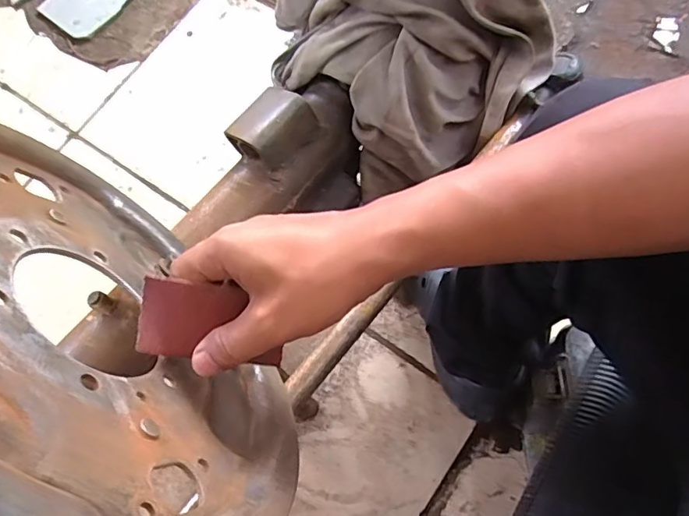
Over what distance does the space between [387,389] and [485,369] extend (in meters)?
0.169

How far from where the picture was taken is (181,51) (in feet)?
2.939

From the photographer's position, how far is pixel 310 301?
0.258 m

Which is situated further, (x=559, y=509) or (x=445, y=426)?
(x=445, y=426)

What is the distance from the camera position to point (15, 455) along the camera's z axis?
188 mm

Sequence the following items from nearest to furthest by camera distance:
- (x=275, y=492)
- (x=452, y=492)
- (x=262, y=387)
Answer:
(x=275, y=492) → (x=262, y=387) → (x=452, y=492)

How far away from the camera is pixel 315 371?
39.6cm

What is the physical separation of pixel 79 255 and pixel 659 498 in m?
0.495

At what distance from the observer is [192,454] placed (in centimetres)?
26.5

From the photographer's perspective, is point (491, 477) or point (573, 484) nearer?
point (573, 484)

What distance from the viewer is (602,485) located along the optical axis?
1.525 ft

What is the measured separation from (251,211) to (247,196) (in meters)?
0.014

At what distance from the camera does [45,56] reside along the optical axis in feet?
2.939

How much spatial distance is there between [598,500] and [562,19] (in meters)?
0.721

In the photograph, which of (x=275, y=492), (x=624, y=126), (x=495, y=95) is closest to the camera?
(x=624, y=126)

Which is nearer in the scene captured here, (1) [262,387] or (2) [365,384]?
(1) [262,387]

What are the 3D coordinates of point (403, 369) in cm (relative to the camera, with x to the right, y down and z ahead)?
(8.3, 15.7, 72.6)

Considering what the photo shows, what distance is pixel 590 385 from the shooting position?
1.623 feet

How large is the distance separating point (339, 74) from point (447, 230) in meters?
0.262

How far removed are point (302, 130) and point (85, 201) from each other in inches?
7.50

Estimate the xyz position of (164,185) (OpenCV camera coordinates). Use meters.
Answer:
(-0.294, -0.119, 0.836)

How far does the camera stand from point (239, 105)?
0.854 m

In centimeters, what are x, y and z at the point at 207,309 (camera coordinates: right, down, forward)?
(-7.6, 2.8, 28.5)
